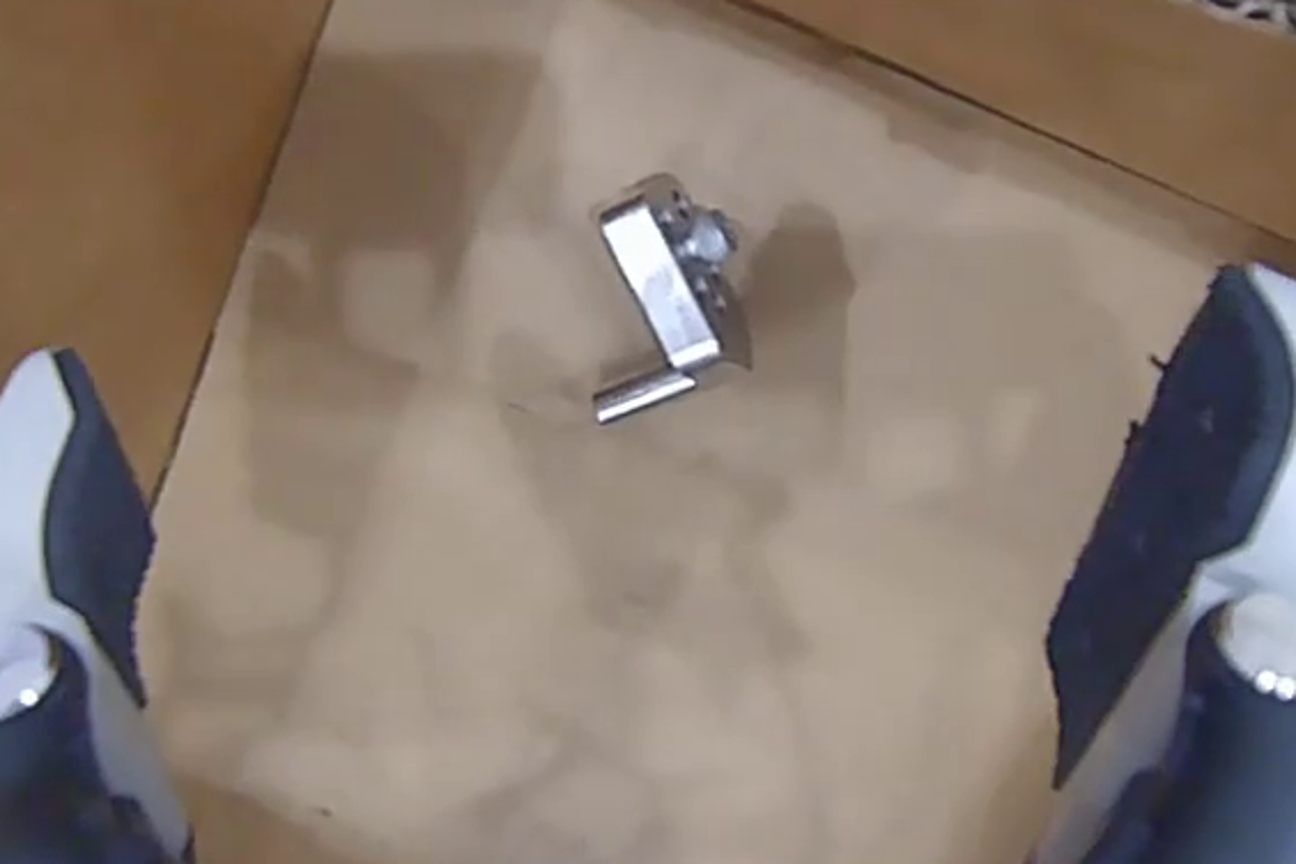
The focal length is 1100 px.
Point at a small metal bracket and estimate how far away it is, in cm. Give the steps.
Location: (667, 297)
Edges: (670, 178), (670, 400)
Span in the image = 400 − 178 = 222 px
Actual span ≈ 4.5 cm
Distance = focal length × actual span / span in the image = 1100 × 4.5 / 222 = 22.3 cm
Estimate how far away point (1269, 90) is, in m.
0.121
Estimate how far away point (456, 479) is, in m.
0.240
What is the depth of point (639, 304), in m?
0.215
